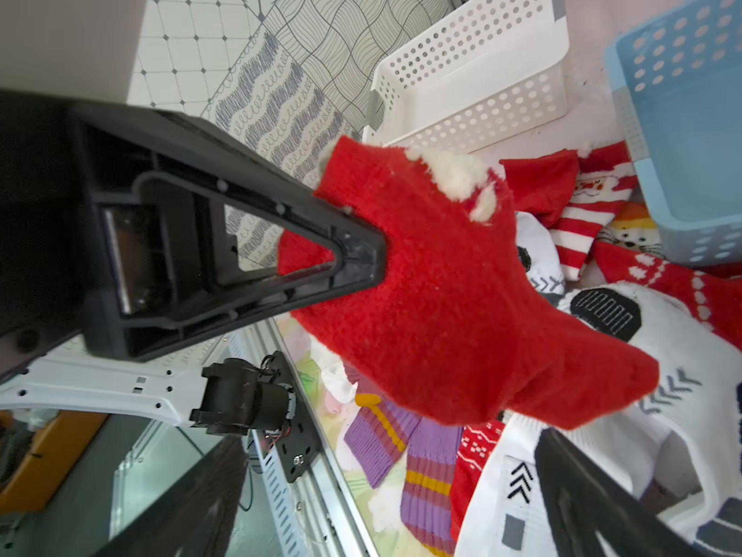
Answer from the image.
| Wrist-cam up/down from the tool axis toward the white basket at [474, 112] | up |
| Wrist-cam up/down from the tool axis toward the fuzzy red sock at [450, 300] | up |
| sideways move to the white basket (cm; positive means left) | -11.1 |
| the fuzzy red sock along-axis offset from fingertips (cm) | 1.8 |
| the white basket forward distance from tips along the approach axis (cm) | 38.2 |
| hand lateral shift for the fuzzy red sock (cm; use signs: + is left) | -1.9 |
